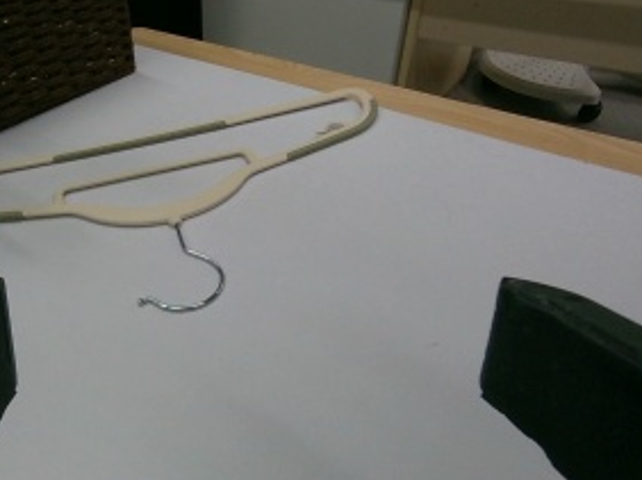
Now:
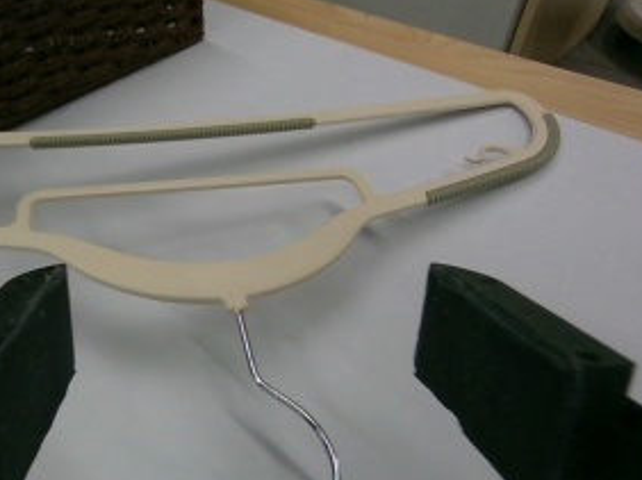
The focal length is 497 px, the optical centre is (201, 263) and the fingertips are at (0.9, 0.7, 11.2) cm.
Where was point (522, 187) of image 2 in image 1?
[351, 142]
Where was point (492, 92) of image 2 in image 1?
[338, 91]
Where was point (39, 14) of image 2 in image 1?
[20, 51]
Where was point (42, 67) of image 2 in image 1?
[22, 86]
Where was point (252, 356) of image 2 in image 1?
[184, 243]
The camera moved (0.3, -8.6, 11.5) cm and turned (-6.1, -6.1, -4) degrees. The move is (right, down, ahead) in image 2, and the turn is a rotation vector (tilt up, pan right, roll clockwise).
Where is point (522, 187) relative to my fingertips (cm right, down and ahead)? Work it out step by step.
In image 1: (351, 142)
Lens distortion: small
With the camera's turn undone = (351, 142) rotated by (6.1, 6.1, 4) degrees = (428, 92)
Shift in y = 92 - 187 = -95 px
Pixels from centre = 92 - 263 = -171 px
Depth = (focal length · move down - pixels from centre · move ahead) / shift = (497 · (-8.6) - (-171) · 11.5) / (-95) = (-4274.2 - (-1966.5)) / (-95) = -2307.7 / (-95) = 24.3 cm
Right of the camera ≈ 15.9 cm
Down from the camera ≈ -3.7 cm
From the fingertips = (right, down, depth) - fingertips = (15.9, -3.7, 24.3) - (0.9, 0.7, 11.2) = (15.0, -4.4, 13.1) cm
Between the fingers? no
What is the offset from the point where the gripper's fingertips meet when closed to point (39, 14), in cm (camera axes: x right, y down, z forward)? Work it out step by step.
In image 1: (20, 51)
Lens distortion: small
With the camera's turn undone = (20, 51) rotated by (6.1, 6.1, 4) degrees = (87, -18)
Shift in x = 87 - 39 = 48 px
Pixels from centre = 87 - 201 = -114 px
Depth = (focal length · move right - pixels from centre · move ahead) / shift = (497 · 0.3 - (-114) · 11.5) / 48 = (149.1 - (-1311)) / 48 = 1460.1 / 48 = 30.4 cm
Right of the camera ≈ -10.0 cm
Down from the camera ≈ -15.4 cm
From the fingertips = (right, down, depth) - fingertips = (-10.0, -15.4, 30.4) - (0.9, 0.7, 11.2) = (-10.9, -16.1, 19.2) cm
Between the fingers? no
